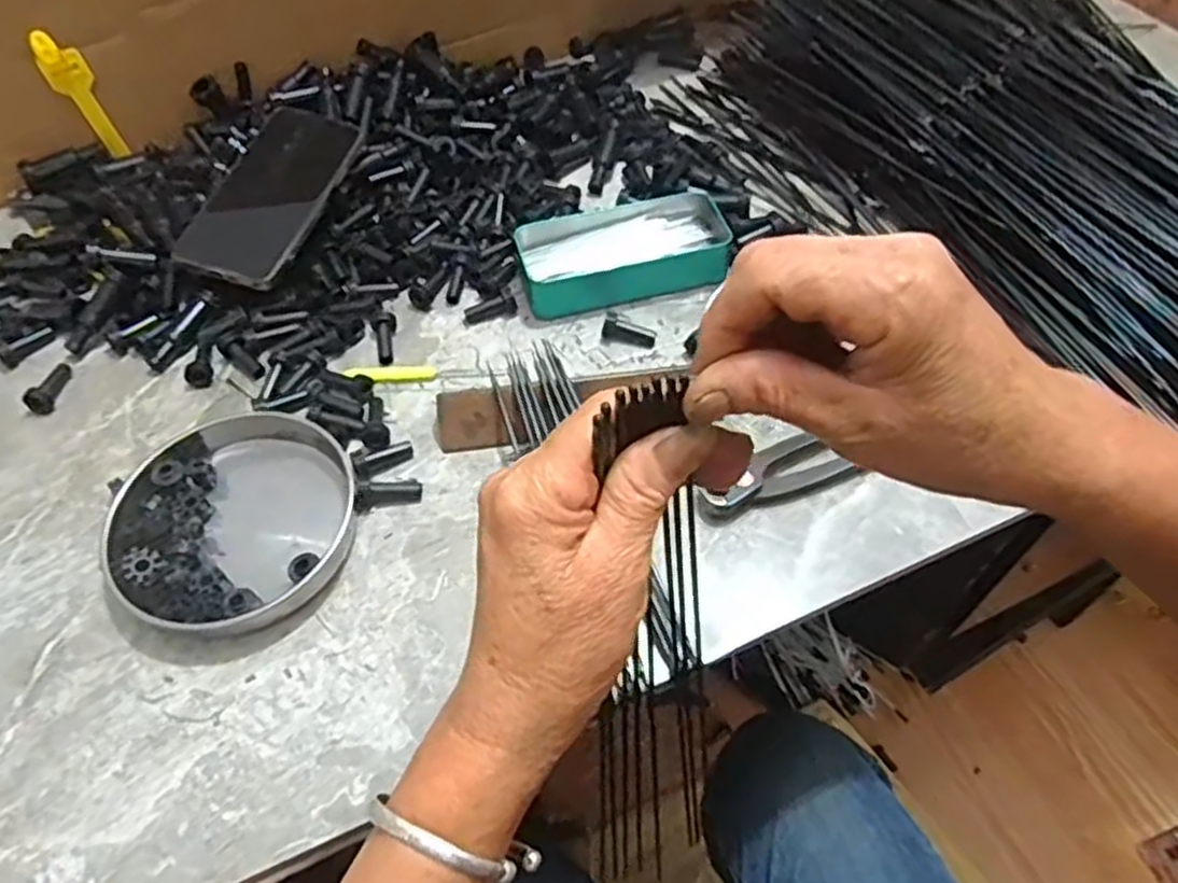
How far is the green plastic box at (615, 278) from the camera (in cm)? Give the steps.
Edge pixels: (523, 275), (731, 230)
True size ≈ 15.7 cm
Apparent size = √((731 - 523)² + (275 - 230)²) = 213 px
Focal length ≈ 800 px
Distance from the camera = focal length · true size / apparent size = 800 · 15.7 / 213 = 59.0 cm
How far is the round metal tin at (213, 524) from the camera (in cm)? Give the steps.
Edge pixels: (102, 529), (354, 529)
True size ≈ 14.7 cm
Apparent size = 354 - 102 = 252 px
Distance from the camera = focal length · true size / apparent size = 800 · 14.7 / 252 = 46.7 cm
